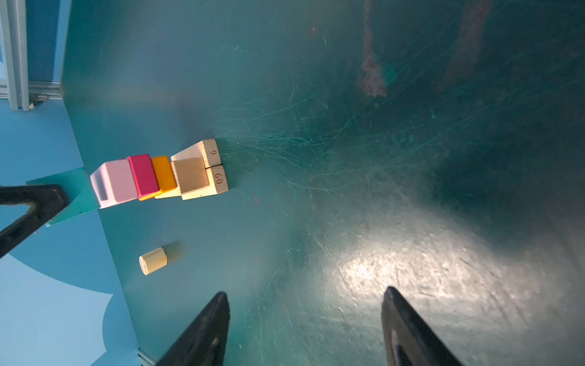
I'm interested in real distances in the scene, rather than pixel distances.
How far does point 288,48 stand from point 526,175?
0.145m

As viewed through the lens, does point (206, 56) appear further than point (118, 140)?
No

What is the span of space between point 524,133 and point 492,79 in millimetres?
25

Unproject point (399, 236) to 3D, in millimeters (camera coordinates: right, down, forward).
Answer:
(64, 29, 134)

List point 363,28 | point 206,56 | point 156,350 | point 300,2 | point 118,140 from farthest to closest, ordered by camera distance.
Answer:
point 156,350 → point 118,140 → point 206,56 → point 300,2 → point 363,28

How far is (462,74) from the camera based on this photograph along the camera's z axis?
3.90 inches

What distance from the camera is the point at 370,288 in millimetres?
154

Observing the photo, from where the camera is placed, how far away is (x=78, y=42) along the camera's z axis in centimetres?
46.1

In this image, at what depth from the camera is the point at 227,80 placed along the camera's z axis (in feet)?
0.659

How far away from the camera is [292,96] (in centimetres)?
16.1

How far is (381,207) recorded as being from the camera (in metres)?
0.137

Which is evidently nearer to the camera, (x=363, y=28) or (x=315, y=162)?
(x=363, y=28)

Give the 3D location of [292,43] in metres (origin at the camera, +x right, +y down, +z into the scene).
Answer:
(0.000, -0.088, 0.151)

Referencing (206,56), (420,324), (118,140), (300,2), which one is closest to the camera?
(420,324)

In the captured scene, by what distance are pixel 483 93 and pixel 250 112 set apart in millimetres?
154

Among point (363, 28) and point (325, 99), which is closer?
point (363, 28)

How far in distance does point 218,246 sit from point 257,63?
19.2 centimetres

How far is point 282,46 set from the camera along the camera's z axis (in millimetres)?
157

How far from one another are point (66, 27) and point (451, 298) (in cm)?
76.0

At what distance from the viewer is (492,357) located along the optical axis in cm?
11.7

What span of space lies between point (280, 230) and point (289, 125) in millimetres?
84

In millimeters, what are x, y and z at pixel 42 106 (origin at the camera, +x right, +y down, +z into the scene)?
(-662, -191, 624)

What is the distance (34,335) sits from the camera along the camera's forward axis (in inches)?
22.38
